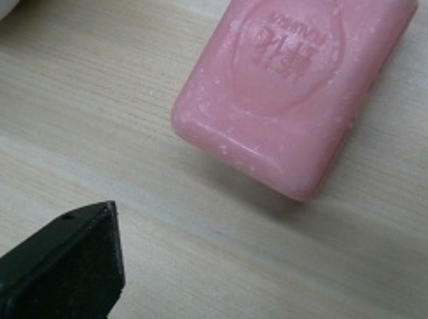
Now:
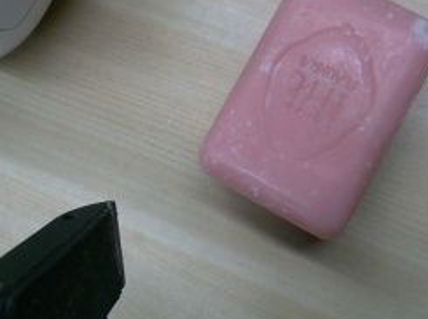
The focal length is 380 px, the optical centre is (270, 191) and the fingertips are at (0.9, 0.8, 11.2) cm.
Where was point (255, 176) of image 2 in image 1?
[223, 134]
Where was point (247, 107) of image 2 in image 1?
[216, 65]
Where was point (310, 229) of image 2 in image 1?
[279, 187]
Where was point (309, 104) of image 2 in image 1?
[277, 59]
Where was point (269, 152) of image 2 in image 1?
[237, 109]
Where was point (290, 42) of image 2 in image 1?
[259, 0]
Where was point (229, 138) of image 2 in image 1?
[198, 97]
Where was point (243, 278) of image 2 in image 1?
[221, 246]
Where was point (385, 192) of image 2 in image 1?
[366, 157]
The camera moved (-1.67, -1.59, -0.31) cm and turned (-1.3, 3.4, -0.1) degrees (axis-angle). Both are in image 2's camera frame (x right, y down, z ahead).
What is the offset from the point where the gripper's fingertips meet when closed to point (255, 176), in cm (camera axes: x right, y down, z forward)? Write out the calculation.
Match in image 1: (223, 134)
Lens distortion: small
Corrected for the turn = (223, 134) rotated by (1.3, -3.4, 0.1) degrees = (200, 124)
Disparity in x = 200 - 255 = -55 px
Pixels from centre = 200 - 270 = -70 px
Depth = (focal length * move right - pixels from centre * move ahead) / disparity = (380 * (-1.67) - (-70) * (-0.31)) / (-55) = (-634.6 - 21.7) / (-55) = -656.3 / (-55) = 11.9 cm
Right of the camera = (x - centre x) * depth / focal length = (255 - 270) * 11.9 / 380 = -0.5 cm
Down from the camera = (y - centre y) * depth / focal length = (176 - 191) * 11.9 / 380 = -0.5 cm
Offset = (right, down, depth) - fingertips = (-0.5, -0.5, 11.9) - (0.9, 0.8, 11.2) = (-1.4, -1.3, 0.7) cm
If I closed now, would that point be between the fingertips? maybe
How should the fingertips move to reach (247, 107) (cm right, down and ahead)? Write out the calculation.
Match in image 1: (216, 65)
Lens distortion: small
Corrected for the turn = (216, 65) rotated by (1.3, -3.4, 0.1) degrees = (192, 54)
Disparity in x = 192 - 247 = -55 px
Pixels from centre = 192 - 270 = -78 px
Depth = (focal length * move right - pixels from centre * move ahead) / disparity = (380 * (-1.67) - (-78) * (-0.31)) / (-55) = (-634.6 - 24.18) / (-55) = -658.78 / (-55) = 12.0 cm
Right of the camera = (x - centre x) * depth / focal length = (247 - 270) * 12.0 / 380 = -0.7 cm
Down from the camera = (y - centre y) * depth / focal length = (107 - 191) * 12.0 / 380 = -2.7 cm
Offset = (right, down, depth) - fingertips = (-0.7, -2.7, 12.0) - (0.9, 0.8, 11.2) = (-1.6, -3.5, 0.8) cm
If I closed now, would that point be between the fingertips? no
